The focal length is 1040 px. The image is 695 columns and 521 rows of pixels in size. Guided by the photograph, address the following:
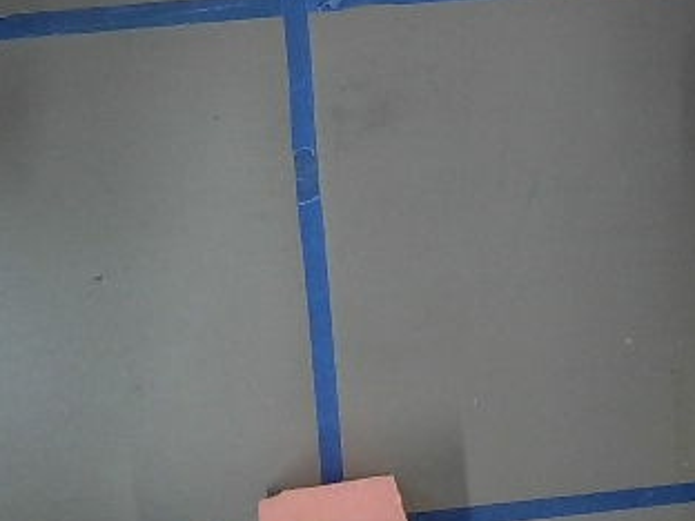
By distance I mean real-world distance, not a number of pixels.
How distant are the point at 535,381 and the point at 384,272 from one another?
0.086 metres

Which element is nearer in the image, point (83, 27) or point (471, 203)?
point (83, 27)

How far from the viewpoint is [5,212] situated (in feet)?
1.426

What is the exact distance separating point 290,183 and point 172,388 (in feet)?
0.345

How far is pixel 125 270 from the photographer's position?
0.445 meters

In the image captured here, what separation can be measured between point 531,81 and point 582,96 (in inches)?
0.92

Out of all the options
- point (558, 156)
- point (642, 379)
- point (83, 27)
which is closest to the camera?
point (83, 27)

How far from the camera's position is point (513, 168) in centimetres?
44.6

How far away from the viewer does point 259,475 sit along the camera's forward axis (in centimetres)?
47.2

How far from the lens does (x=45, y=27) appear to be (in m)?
0.417

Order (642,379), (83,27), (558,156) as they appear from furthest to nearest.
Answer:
(642,379), (558,156), (83,27)

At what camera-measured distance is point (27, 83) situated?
0.422 m

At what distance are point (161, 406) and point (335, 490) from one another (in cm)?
8.6

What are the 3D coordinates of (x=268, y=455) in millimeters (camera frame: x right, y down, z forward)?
(-35, 87, 470)

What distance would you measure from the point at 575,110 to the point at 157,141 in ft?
0.585

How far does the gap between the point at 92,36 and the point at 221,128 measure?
0.064 metres

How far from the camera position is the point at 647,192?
0.453 m

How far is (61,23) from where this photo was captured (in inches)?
16.40

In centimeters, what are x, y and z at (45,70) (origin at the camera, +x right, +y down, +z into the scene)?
(-12.4, -7.8, 42.1)

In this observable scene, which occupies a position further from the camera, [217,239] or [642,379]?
[642,379]

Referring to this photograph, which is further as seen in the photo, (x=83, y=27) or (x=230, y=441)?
(x=230, y=441)

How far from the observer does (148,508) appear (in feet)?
1.549

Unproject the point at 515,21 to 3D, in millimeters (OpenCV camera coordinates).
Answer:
(71, -100, 430)
